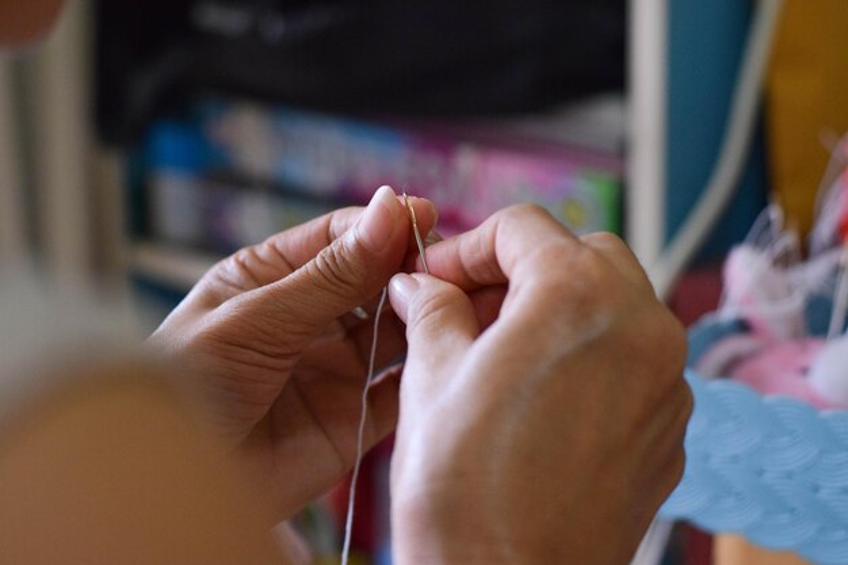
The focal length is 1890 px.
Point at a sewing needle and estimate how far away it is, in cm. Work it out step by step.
Pixel: (416, 232)
Edge pixels: (405, 193), (428, 274)
Size in pixels = √((428 - 405)² + (274 - 193)²) = 84 px
Actual size ≈ 2.4 cm
Depth = focal length × actual size / size in pixels = 1890 × 2.4 / 84 = 54.0 cm
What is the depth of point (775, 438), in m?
0.55
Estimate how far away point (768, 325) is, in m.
0.64
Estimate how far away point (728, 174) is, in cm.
77.4
